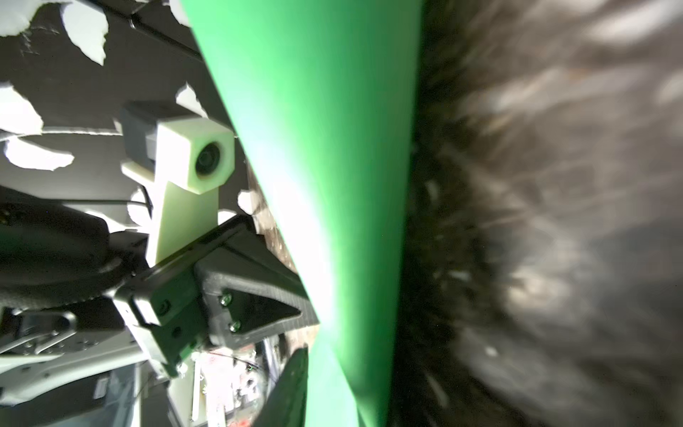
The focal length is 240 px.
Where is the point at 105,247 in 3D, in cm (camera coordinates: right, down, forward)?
(-16.4, 1.9, 16.9)

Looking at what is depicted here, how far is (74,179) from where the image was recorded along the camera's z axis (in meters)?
0.503

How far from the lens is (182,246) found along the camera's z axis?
156mm

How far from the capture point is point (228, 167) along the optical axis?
14.1 cm

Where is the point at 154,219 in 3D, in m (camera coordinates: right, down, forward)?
(-0.101, 0.000, 0.132)

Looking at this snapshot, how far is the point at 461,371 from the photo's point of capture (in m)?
0.062

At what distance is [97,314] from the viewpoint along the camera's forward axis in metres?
0.172

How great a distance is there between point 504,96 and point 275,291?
0.137 metres

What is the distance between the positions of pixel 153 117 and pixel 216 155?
3.2 centimetres

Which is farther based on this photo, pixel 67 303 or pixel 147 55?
pixel 147 55

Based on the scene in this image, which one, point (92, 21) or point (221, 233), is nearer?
point (221, 233)

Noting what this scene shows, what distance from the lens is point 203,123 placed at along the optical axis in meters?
0.130

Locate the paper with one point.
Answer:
(314, 185)

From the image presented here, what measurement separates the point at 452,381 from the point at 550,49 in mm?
71

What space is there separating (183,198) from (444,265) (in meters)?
0.140

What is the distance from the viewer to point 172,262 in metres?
0.145

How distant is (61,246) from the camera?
0.148 metres

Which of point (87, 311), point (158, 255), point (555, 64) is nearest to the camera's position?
point (555, 64)
